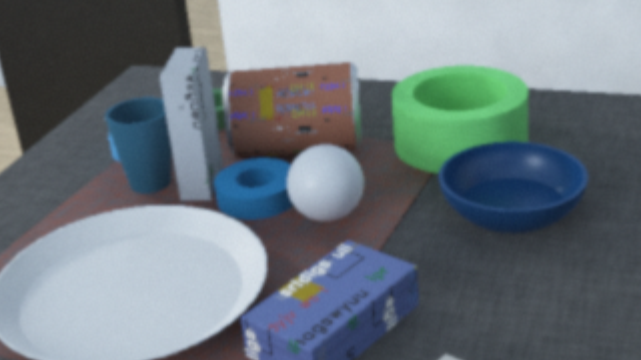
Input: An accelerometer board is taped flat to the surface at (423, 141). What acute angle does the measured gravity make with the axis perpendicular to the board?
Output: about 90°
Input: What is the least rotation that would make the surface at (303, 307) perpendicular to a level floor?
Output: about 90°
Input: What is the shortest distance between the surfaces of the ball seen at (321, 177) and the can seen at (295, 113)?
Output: about 5.0 cm
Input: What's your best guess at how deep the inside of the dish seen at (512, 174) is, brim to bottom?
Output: about 2.4 cm
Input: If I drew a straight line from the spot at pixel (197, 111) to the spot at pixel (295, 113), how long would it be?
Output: about 8.9 cm
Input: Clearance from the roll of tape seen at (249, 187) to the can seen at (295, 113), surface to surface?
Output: about 1.5 cm
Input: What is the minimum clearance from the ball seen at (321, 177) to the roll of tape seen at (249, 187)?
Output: about 0.6 cm
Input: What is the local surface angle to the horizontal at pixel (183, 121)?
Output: about 90°
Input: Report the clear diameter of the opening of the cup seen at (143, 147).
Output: about 4.7 cm
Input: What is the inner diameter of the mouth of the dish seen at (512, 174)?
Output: about 10.0 cm
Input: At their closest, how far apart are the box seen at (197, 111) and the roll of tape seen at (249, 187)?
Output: about 0.5 cm
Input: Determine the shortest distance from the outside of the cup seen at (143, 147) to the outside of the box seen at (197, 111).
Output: about 0.6 cm
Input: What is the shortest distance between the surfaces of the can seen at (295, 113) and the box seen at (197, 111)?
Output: about 0.7 cm
